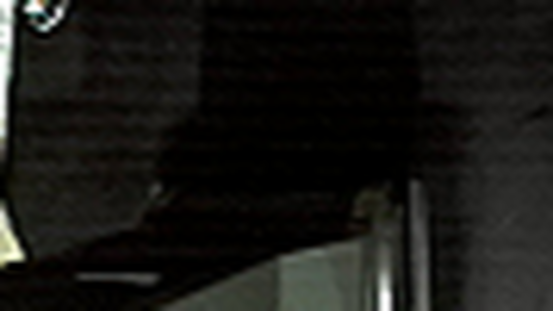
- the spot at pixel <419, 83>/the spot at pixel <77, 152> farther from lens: the spot at pixel <77, 152>
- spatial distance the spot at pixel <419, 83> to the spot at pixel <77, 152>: 339 millimeters
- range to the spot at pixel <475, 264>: 390 millimeters
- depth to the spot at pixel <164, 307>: 180 millimeters
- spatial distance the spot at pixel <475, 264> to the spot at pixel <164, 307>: 277 millimeters
